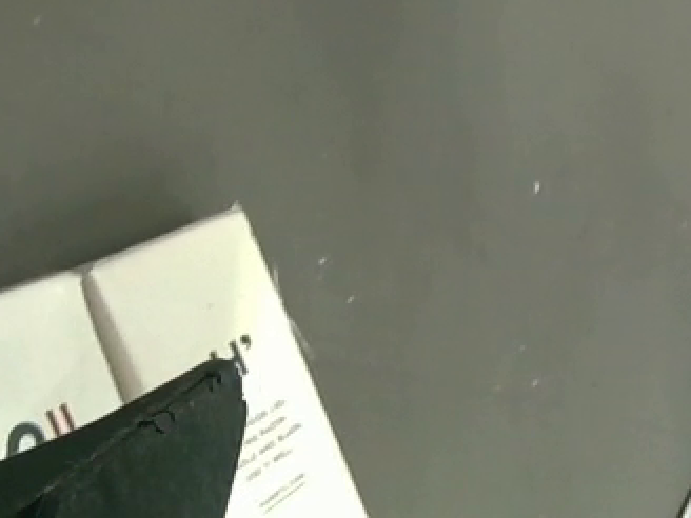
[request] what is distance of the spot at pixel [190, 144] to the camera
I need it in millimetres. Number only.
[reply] 315
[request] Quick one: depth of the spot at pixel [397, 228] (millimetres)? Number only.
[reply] 376
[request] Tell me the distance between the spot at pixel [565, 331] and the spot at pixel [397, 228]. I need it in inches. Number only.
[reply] 5.2
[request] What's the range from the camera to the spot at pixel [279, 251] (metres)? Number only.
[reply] 0.334
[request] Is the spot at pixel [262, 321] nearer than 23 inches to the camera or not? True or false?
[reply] true
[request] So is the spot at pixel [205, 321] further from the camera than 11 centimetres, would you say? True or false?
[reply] true
